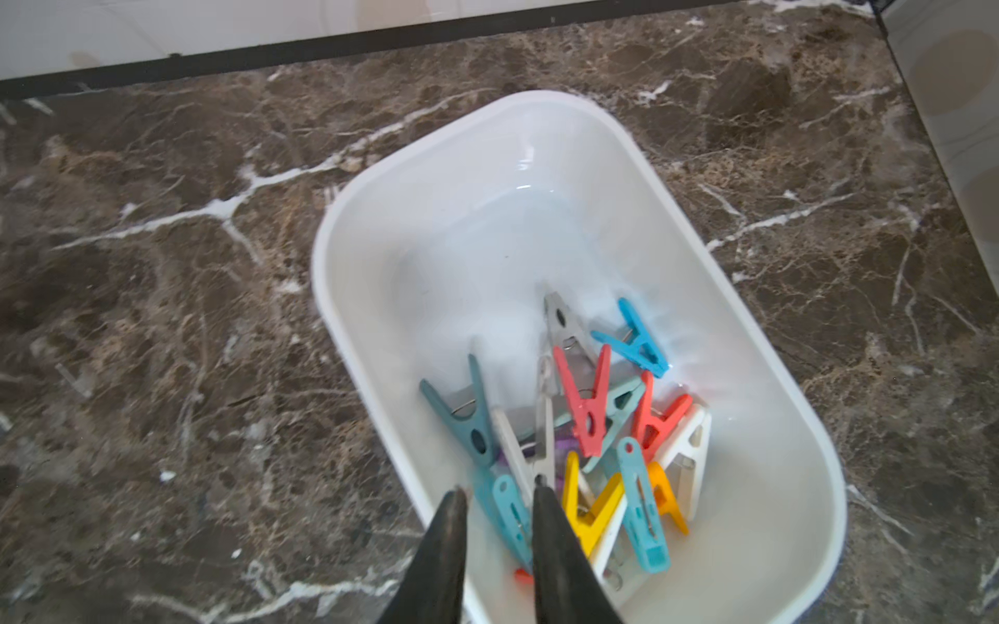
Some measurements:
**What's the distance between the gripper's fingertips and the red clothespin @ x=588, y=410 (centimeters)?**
My estimate: 10.3 centimeters.

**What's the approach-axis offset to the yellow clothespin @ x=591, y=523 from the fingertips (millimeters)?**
Approximately 52 millimeters.

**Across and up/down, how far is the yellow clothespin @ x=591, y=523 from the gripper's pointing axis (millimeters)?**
The gripper should go 47 millimeters right and 82 millimeters down.

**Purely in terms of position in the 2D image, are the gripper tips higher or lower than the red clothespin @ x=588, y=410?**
In the 2D image, the gripper tips appear lower than the red clothespin @ x=588, y=410.

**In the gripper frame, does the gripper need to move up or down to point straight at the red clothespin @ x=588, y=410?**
For pointing at the red clothespin @ x=588, y=410, the required vertical shift in gripper coordinates is down.

